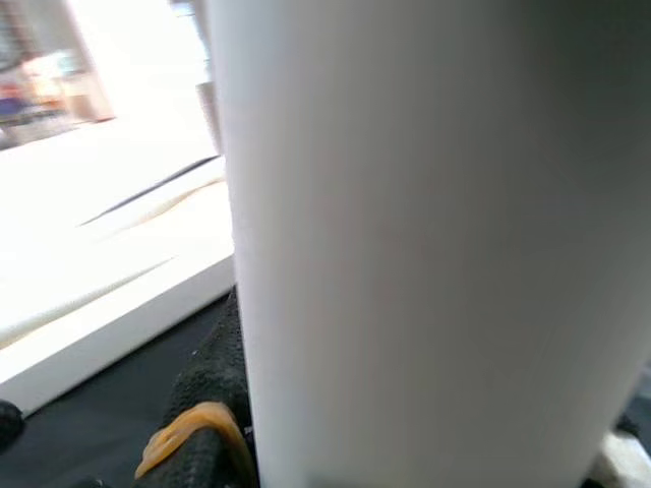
- The point at (448,469) is how far from the camera?
[a] 0.133 m [b] 0.061 m
- [b]
- Depth of the point at (630,155) from the viewer?
[a] 0.042 m [b] 0.083 m
- [a]
- how far is it the point at (341,412) to the point at (448,469)
[a] 0.019 m [b] 0.031 m
- [a]
- Give an estimate of the distance between the point at (139,314) and the point at (528,55).
[a] 0.889 m [b] 0.091 m [c] 0.416 m [d] 0.194 m
- [c]
- What's the camera's distance to the point at (243,101)?
[a] 0.022 m [b] 0.010 m [c] 0.049 m [d] 0.005 m
- [c]
